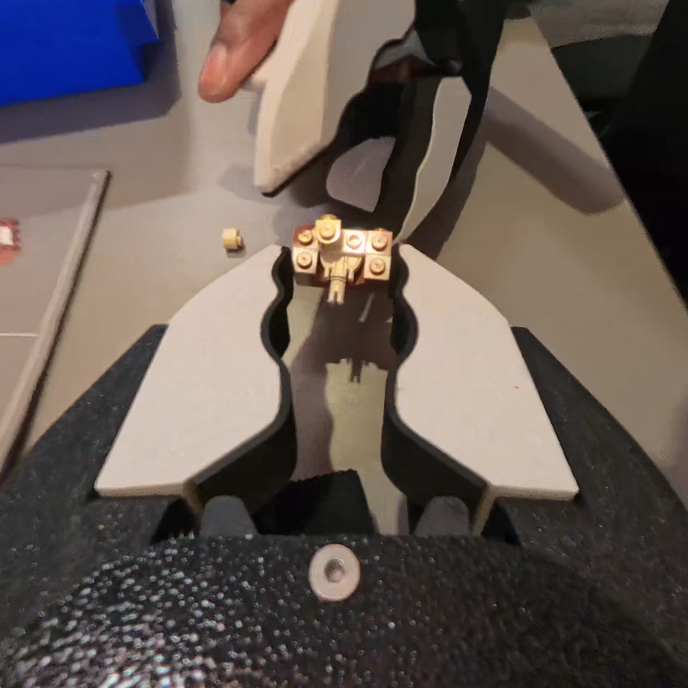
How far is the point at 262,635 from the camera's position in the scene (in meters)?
0.049

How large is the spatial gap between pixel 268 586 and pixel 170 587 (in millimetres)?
11

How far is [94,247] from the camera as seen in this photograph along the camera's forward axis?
0.201 m

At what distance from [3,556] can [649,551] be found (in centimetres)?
8.3

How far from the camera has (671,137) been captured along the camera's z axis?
214 mm

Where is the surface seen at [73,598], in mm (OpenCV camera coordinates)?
(-30, 27, 51)

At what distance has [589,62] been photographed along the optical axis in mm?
379

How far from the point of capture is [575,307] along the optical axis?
193 millimetres

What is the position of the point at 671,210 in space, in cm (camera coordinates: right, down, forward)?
(17.9, -7.5, 22.2)

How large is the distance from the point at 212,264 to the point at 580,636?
0.188 metres

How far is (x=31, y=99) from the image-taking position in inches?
9.06

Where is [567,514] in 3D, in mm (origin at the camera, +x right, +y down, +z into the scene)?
(31, 23, 63)

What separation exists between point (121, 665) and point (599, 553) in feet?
0.187

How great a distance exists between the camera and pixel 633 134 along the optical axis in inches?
9.35

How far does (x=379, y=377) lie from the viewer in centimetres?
18.3

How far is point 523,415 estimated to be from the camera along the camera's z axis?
0.075m
